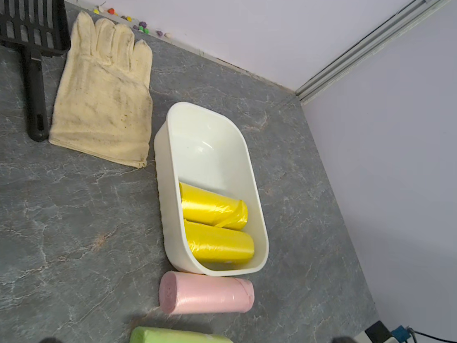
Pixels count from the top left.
width of the stained beige cloth located at (x=104, y=102)?
Answer: 13.5 cm
I'd like the distance from the camera to the stained beige cloth located at (x=104, y=102).
Answer: 40.6 cm
How much distance separates the camera from the pink trash-bag roll located at (x=189, y=293)?
Answer: 33.9 cm
